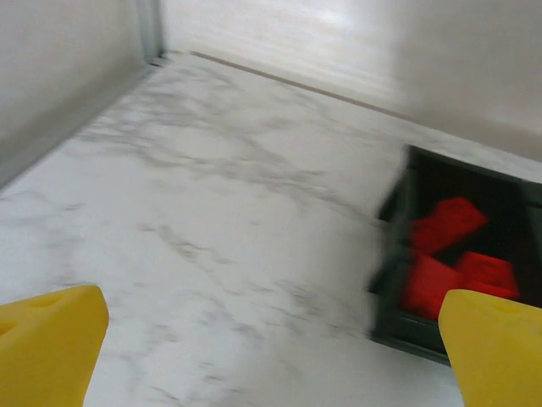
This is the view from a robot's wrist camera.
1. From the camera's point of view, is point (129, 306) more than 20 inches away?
no
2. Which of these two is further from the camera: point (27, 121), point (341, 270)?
point (27, 121)
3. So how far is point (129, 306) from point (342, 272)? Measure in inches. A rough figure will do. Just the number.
7
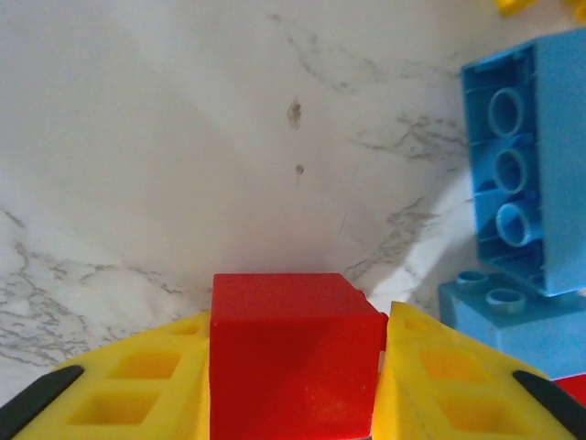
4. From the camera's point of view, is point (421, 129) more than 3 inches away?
yes
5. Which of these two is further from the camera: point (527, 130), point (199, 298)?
point (199, 298)
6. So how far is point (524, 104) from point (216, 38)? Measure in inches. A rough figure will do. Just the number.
3
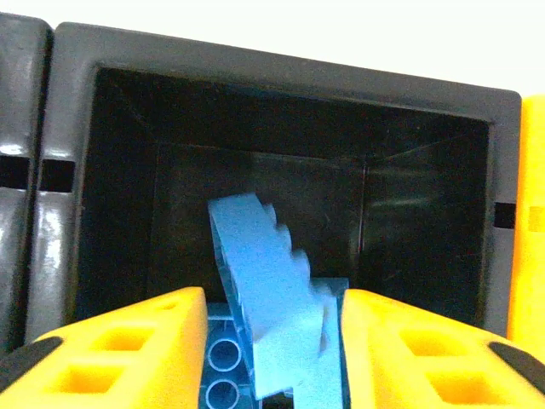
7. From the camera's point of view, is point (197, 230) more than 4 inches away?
yes
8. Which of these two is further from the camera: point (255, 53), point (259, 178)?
point (259, 178)
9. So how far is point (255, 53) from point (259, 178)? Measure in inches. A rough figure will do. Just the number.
3
